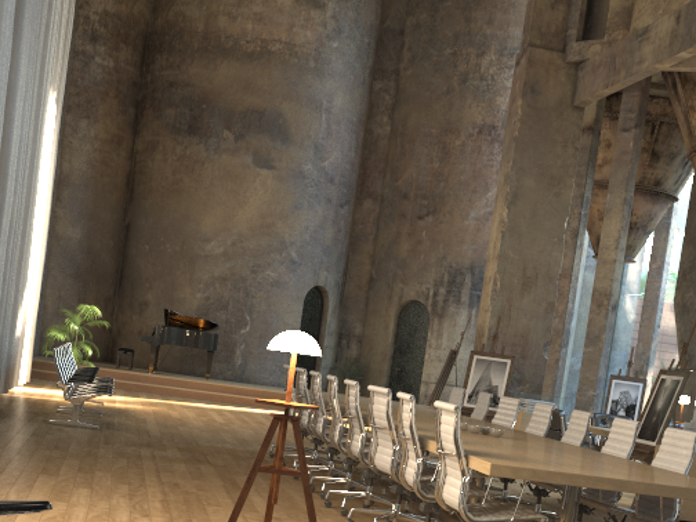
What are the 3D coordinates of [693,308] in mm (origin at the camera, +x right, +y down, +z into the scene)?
(5835, 809, 20564)

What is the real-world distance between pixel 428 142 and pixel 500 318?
9.50m

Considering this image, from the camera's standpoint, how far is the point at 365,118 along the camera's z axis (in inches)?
1096

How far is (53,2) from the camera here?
16478mm

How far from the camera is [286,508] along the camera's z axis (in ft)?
29.5

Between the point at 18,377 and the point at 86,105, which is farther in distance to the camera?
the point at 86,105

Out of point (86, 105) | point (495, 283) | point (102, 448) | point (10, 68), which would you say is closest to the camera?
point (102, 448)

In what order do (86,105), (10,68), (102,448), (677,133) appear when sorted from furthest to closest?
(86,105)
(677,133)
(10,68)
(102,448)

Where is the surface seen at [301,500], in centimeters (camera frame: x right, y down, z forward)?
(-37, 192, 961)

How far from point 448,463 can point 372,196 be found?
2149cm

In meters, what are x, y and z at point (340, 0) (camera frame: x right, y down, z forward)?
(-0.16, -5.37, 26.62)

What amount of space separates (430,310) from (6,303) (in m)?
13.5

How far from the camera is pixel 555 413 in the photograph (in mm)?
15753

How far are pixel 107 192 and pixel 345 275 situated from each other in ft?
18.3

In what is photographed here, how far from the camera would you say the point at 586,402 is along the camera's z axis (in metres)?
19.2

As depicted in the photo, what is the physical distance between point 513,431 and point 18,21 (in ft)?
24.1

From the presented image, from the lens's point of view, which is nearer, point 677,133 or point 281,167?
point 677,133

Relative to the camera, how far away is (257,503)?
907 cm

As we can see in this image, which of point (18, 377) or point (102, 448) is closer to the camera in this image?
point (102, 448)

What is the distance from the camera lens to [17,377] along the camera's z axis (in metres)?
17.6

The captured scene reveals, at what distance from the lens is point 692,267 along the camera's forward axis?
2082 cm

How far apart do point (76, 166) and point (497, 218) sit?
31.7ft

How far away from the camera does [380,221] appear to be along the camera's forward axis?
2809 cm
